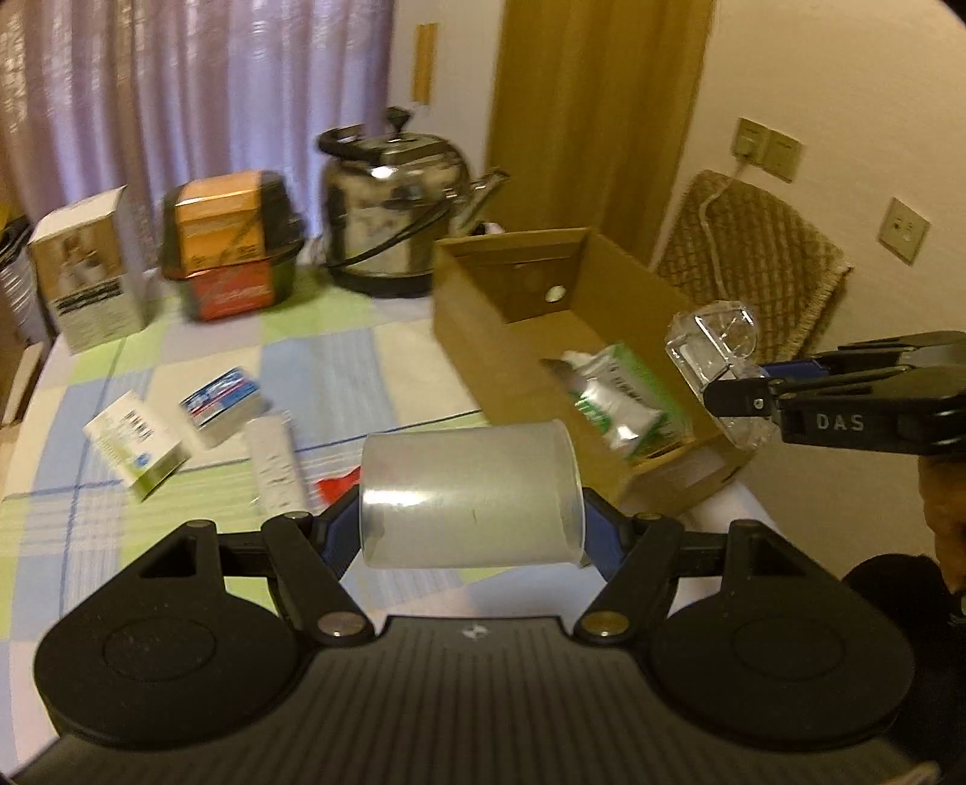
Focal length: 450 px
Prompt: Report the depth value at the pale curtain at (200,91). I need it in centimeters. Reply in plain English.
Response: The pale curtain sits 100.0 centimetres from the camera.

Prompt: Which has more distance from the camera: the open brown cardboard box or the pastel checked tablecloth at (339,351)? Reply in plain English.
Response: Looking at the pastel checked tablecloth and the open brown cardboard box, the one further back is the pastel checked tablecloth.

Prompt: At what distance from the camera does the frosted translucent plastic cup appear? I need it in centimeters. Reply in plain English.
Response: The frosted translucent plastic cup has a depth from the camera of 13.0 centimetres.

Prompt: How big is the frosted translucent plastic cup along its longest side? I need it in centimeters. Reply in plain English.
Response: The longest visible dimension of the frosted translucent plastic cup is 6.5 centimetres.

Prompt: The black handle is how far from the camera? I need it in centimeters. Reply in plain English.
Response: The black handle lies at roughly 54.0 centimetres from the camera.

